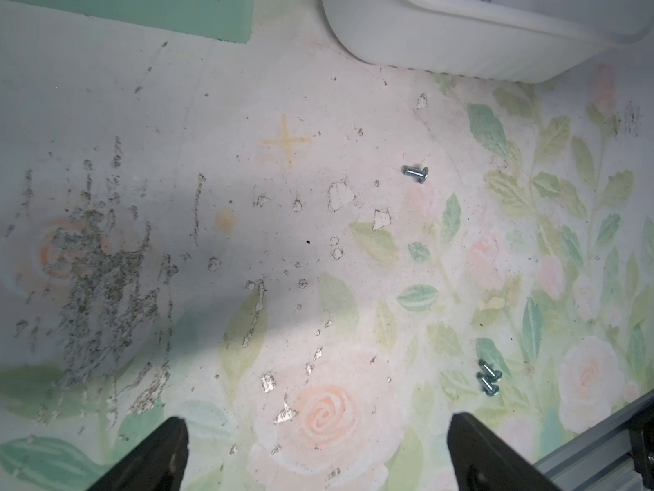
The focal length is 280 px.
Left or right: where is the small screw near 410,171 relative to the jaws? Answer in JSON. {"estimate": "right"}
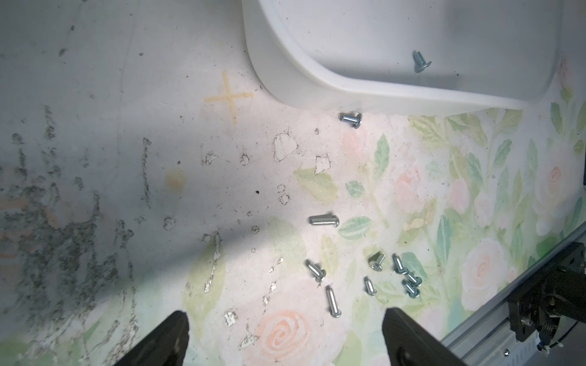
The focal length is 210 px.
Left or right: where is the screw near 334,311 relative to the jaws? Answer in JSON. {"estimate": "right"}
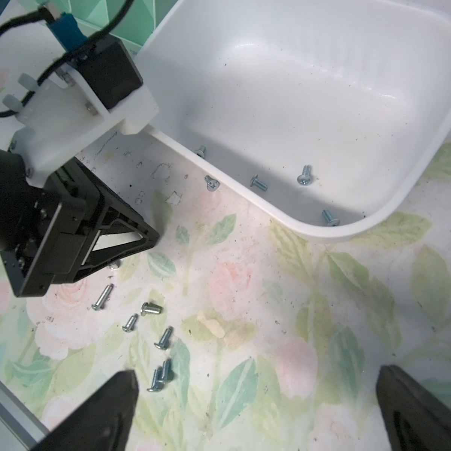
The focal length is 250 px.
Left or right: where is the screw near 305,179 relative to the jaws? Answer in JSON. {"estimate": "right"}
